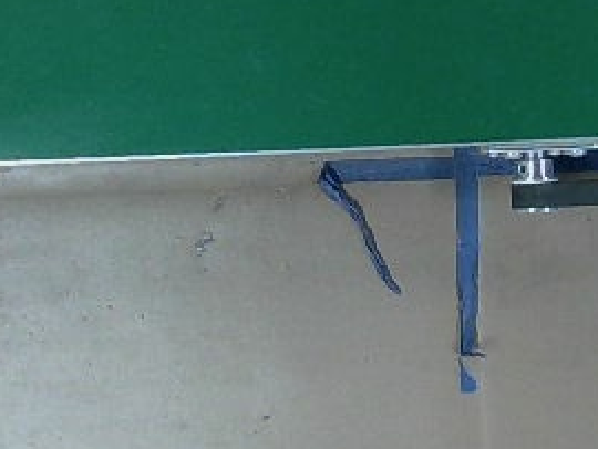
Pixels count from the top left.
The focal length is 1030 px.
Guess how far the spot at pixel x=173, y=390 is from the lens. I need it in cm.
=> 47.5
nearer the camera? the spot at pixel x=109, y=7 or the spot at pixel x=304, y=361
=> spot at pixel x=109, y=7
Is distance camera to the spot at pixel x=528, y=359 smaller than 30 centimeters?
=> nope
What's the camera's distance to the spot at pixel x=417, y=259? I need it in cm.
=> 46.2
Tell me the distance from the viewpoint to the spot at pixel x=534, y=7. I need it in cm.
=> 38.5
